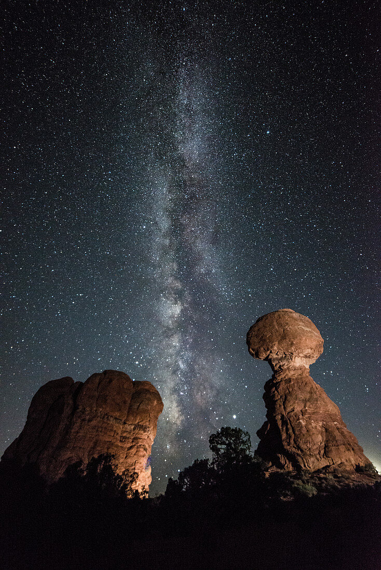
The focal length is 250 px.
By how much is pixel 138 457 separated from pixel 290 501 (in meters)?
11.3

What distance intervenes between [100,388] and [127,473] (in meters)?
6.33

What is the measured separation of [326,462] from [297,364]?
22.6 feet

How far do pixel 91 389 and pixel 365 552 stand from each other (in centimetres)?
1819

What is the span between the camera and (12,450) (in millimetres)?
18250

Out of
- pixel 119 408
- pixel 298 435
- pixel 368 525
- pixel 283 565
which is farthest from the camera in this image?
pixel 119 408

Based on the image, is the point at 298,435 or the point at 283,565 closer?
the point at 283,565

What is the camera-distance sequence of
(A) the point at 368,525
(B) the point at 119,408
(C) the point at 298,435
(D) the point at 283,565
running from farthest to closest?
(B) the point at 119,408
(C) the point at 298,435
(A) the point at 368,525
(D) the point at 283,565

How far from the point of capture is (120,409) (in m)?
20.4

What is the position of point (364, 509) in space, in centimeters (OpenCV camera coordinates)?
(746, 962, 1091)

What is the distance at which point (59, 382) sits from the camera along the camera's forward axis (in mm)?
22062

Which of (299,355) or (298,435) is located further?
(299,355)

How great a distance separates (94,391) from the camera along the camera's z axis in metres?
20.4

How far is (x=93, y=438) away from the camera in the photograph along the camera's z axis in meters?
18.0

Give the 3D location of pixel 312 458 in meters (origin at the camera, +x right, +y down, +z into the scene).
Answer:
(7.52, 10.73, 15.72)

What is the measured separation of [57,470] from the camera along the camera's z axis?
1602cm

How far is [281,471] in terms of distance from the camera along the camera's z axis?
1616cm

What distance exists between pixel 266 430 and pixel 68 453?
46.1ft

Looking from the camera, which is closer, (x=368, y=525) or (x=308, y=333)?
(x=368, y=525)

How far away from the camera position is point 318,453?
15.8 m

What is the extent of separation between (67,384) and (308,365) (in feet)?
67.3

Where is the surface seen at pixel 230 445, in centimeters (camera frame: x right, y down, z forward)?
(290, 1179, 1861)

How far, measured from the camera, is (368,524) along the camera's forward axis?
33.8ft
